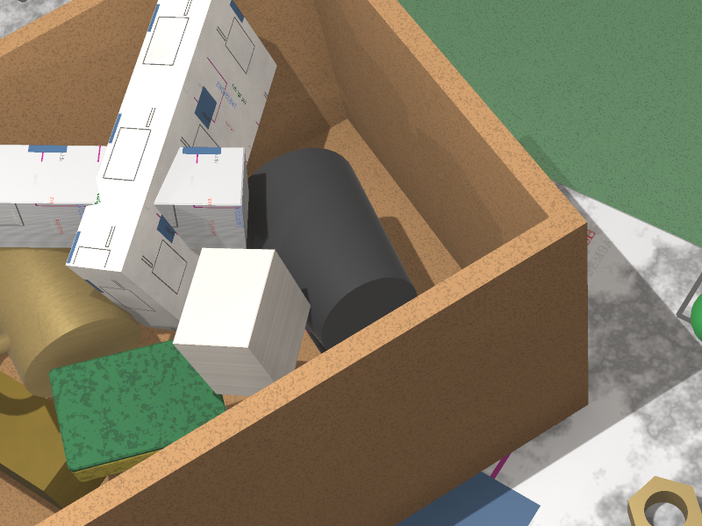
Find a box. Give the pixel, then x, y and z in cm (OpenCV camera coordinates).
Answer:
[162, 112], at (-10.3, -8.2, 66.9)

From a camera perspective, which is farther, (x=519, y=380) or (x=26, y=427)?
(x=26, y=427)

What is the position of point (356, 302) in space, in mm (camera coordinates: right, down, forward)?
(3, 22, 672)

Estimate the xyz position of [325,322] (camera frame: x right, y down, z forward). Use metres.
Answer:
(-0.014, 0.032, 0.670)

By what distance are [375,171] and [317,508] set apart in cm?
29.6

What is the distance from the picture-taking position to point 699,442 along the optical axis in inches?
29.57

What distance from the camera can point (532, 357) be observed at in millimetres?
674

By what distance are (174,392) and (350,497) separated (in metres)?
0.115

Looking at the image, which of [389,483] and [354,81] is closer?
[389,483]

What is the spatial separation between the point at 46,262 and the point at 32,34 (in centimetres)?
13.4

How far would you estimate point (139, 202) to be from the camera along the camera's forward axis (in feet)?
2.129

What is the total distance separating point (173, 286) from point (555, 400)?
24.0 centimetres

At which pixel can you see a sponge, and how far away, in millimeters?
(128, 408), 675 millimeters

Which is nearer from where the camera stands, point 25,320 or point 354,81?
point 25,320

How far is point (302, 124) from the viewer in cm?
89.5

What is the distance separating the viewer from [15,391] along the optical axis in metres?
0.784

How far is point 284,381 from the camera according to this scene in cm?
57.3

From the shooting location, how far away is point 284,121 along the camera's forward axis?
0.882 meters

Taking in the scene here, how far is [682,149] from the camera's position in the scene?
195.2 cm
